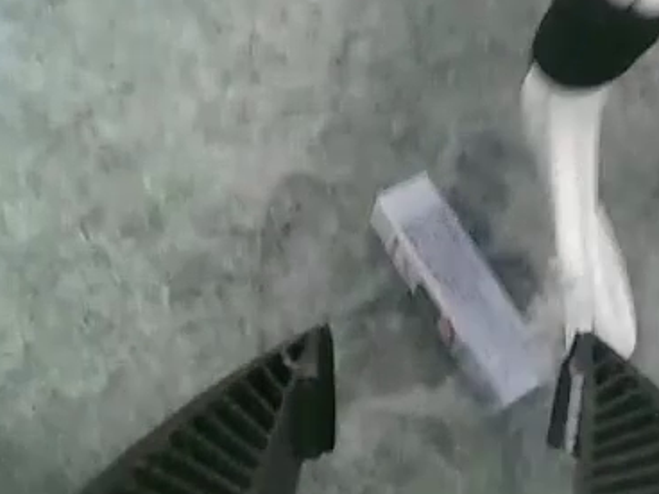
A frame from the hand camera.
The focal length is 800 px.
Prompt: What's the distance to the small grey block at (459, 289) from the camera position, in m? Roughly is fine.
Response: 0.19 m

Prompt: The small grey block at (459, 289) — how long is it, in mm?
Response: 59 mm

